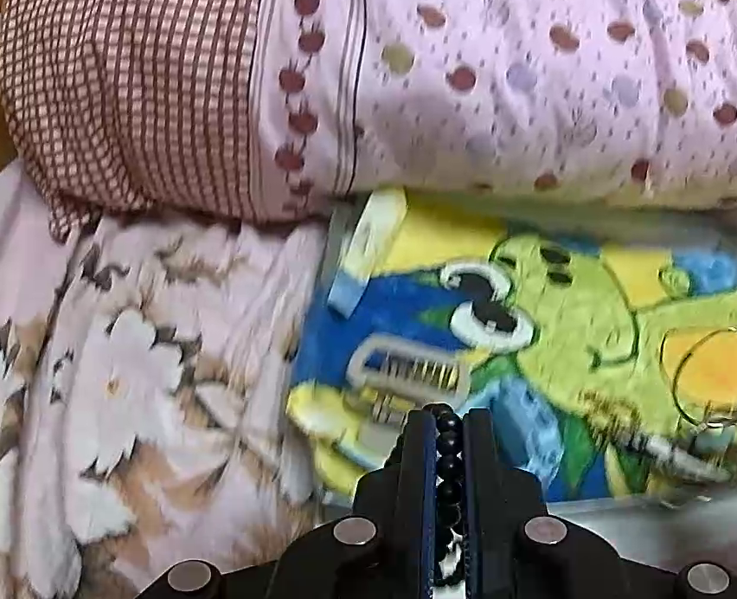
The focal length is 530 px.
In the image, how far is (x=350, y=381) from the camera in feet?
0.858

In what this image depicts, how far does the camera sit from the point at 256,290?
0.349 meters

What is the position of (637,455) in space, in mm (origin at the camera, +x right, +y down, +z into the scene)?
(147, 89, 260)

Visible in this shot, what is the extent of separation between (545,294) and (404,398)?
0.513 ft

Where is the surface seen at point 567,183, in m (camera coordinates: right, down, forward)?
(0.132, -0.077, 0.330)

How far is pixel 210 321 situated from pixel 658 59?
0.337 meters

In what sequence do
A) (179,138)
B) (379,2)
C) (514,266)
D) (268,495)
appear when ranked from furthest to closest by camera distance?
(514,266) → (179,138) → (379,2) → (268,495)

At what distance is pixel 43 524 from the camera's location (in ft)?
0.641

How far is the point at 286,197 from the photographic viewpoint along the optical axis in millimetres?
349

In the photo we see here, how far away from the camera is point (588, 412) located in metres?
0.283

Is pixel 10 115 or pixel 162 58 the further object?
pixel 10 115

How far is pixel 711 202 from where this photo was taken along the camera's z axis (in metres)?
0.339

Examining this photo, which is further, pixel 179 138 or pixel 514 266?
pixel 514 266

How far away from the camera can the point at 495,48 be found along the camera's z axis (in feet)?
0.961

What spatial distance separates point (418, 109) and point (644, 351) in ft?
0.706

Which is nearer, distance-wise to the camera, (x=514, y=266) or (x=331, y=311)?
(x=331, y=311)

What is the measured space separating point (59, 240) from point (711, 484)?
458 mm

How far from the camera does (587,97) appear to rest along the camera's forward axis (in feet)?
0.954

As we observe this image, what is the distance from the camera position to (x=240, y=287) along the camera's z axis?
352mm

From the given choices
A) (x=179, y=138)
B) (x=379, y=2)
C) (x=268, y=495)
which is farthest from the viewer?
(x=179, y=138)

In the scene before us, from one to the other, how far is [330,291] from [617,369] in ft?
0.611

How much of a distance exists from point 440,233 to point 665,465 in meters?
0.229

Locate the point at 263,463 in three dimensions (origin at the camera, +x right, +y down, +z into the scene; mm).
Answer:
(-51, 77, 240)
